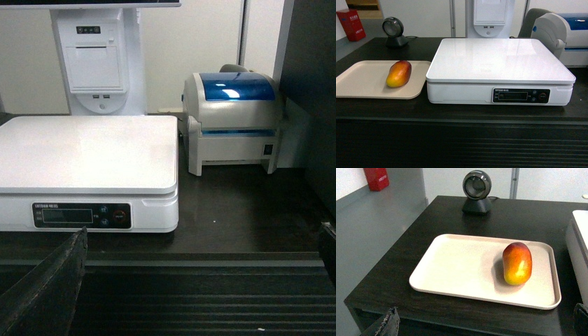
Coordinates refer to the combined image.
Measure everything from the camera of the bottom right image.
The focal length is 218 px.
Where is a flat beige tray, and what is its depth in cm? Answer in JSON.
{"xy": [460, 268], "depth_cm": 49.7}
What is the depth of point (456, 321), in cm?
38.7
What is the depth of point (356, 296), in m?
0.443
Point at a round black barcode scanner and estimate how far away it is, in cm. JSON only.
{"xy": [477, 193], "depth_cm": 69.9}
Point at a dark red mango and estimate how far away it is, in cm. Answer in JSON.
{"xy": [517, 263], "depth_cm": 42.3}
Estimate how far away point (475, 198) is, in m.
0.703
